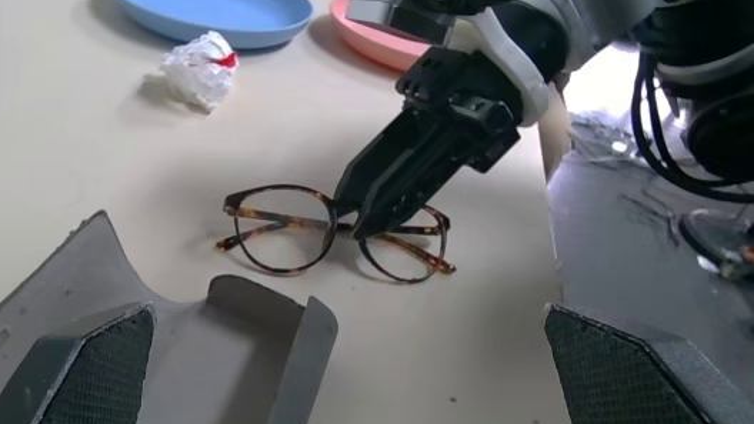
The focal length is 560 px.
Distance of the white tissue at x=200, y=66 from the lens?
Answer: ~39.1 centimetres
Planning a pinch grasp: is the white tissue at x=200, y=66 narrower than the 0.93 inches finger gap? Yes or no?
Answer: no
